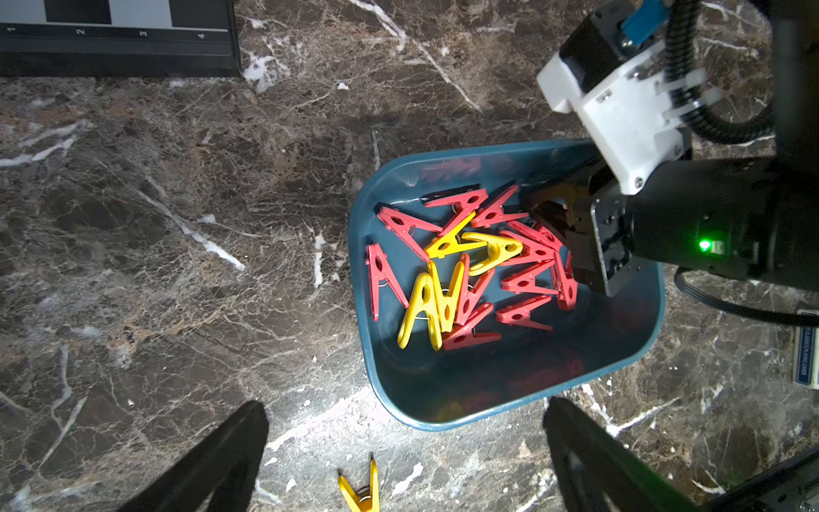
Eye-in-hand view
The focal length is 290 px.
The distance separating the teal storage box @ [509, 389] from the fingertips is 13.8 centimetres.
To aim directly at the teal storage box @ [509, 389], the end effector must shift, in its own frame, down.
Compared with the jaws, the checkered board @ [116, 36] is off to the left.
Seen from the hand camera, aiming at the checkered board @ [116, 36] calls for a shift up.
